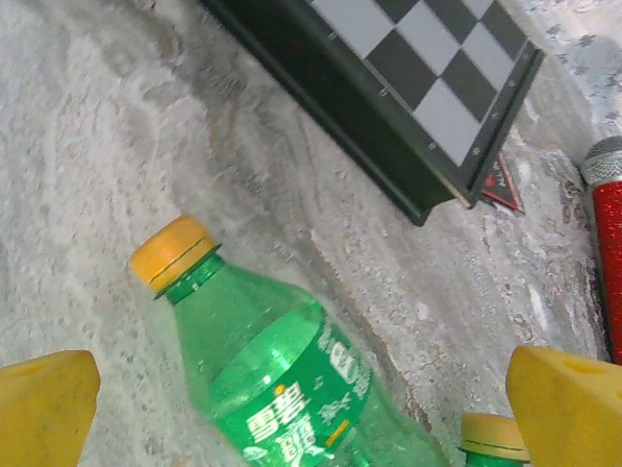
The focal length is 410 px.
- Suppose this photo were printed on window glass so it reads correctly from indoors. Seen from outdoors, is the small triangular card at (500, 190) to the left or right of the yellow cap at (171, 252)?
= left
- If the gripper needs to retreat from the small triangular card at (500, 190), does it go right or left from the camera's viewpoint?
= left
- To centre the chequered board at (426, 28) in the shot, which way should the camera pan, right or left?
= right
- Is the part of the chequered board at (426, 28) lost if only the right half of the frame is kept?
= no
